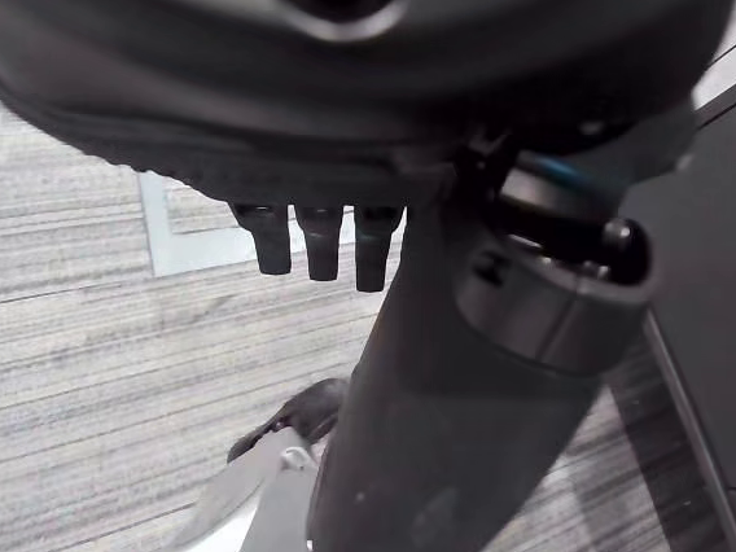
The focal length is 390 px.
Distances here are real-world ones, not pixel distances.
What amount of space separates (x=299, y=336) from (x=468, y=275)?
0.58 m

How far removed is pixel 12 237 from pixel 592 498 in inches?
40.19

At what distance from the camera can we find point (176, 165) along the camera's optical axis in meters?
0.06

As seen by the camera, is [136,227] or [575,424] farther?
[136,227]

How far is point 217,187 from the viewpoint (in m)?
0.07

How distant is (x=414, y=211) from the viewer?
0.240ft

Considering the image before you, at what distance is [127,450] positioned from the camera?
50.6 centimetres

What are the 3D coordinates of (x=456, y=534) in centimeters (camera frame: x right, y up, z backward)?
(2.1, -6.2, -9.1)

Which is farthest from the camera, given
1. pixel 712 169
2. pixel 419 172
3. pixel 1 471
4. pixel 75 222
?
pixel 75 222

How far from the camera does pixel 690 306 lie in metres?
0.40

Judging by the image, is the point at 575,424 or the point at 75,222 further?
the point at 75,222

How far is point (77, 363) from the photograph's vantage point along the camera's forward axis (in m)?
0.52

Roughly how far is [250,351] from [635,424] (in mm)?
750

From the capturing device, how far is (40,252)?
0.55 meters

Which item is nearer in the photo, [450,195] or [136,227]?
[450,195]

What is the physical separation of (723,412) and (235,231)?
0.67m

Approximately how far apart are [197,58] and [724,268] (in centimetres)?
48.2

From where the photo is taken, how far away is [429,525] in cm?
9.3

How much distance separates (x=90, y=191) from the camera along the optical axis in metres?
0.60

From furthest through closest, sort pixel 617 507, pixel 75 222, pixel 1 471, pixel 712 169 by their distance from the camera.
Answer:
pixel 617 507
pixel 75 222
pixel 1 471
pixel 712 169

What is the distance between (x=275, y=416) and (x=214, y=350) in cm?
13.4

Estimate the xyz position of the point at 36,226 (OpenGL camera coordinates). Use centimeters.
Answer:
(-47.4, 7.1, -56.2)

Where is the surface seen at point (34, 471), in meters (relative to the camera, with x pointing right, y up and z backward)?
(-0.415, -0.243, -0.472)
